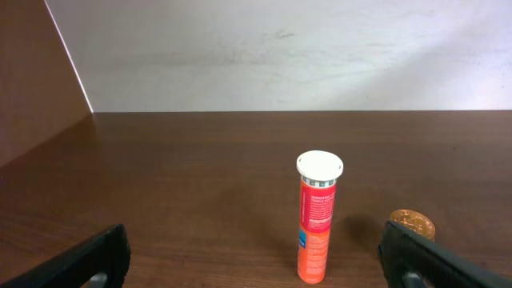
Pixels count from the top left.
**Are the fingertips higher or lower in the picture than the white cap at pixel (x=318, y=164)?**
Lower.

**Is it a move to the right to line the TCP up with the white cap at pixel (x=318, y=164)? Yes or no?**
Yes.

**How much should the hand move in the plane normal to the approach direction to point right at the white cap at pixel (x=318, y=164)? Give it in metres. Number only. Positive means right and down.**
0.045, 0.023

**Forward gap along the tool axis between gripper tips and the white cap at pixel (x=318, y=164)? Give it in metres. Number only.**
0.092

